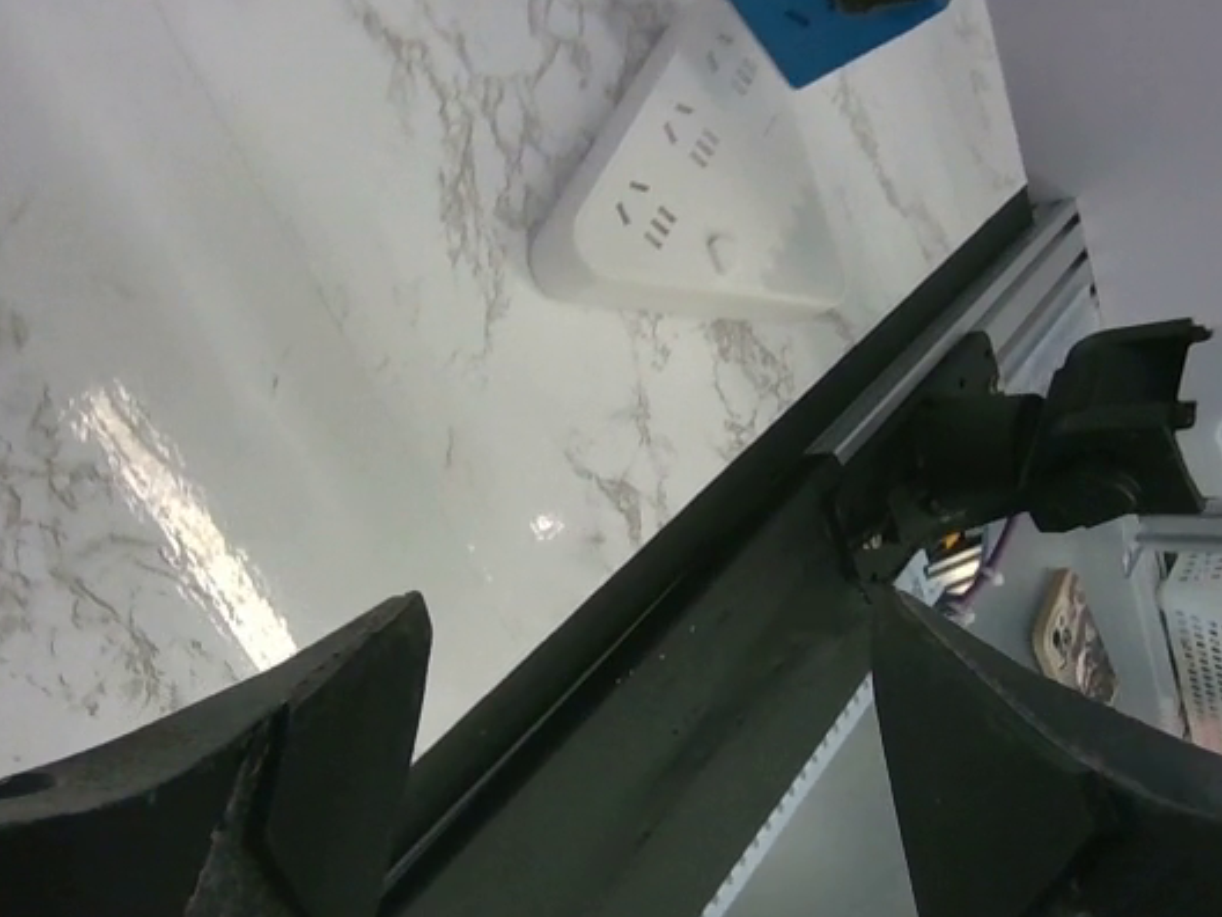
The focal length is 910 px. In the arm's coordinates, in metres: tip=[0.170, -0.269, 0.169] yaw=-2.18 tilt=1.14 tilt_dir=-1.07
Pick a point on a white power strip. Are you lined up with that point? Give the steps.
White power strip: pixel (690, 214)
Going straight down, the gripper lands at: (272, 591)
Error right in the image ≈ 0.132 m
Error up in the image ≈ 0.136 m
Image right, in the arm's axes = (cos(yaw), sin(yaw)) = (cos(-2.18), sin(-2.18)) = (-0.572, -0.820)
Image up, in the arm's axes = (-sin(yaw), cos(yaw)) = (0.820, -0.572)
Move = error right × image right + error up × image up = 0.132 × (-0.572, -0.820) + 0.136 × (0.820, -0.572) = (0.036, -0.186) m
Target = tip + move = (0.170, -0.269) + (0.036, -0.186) = (0.206, -0.455) m
Length of the move = √(0.036² + (-0.186)²) = 0.189 m
Lined up (within 0.02 m)? 0.189 ≥ 0.02, so no
